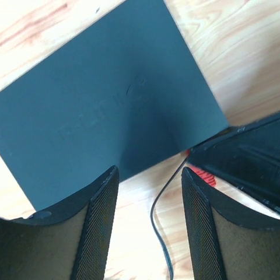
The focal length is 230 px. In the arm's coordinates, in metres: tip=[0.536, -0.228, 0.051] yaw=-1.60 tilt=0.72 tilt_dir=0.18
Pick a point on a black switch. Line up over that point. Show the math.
Black switch: pixel (276, 154)
Spot straight below the gripper: (151, 170)
Offset right in the picture ≈ 0.072 m
Offset up in the picture ≈ 0.018 m
Picture right, in the arm's axes = (cos(yaw), sin(yaw)) = (cos(-1.60), sin(-1.60)) = (-0.029, -1.000)
Picture up, in the arm's axes = (-sin(yaw), cos(yaw)) = (1.000, -0.029)
Move = offset right · picture right + offset up · picture up = 0.072 · (-0.029, -1.000) + 0.018 · (1.000, -0.029) = (0.016, -0.073) m
New position = tip + move = (0.536, -0.228) + (0.016, -0.073) = (0.552, -0.301) m
Distance to move = √(0.016² + (-0.073)²) = 0.075 m
Lined up before moving (within 0.02 m)? 0.075 ≥ 0.02, so no
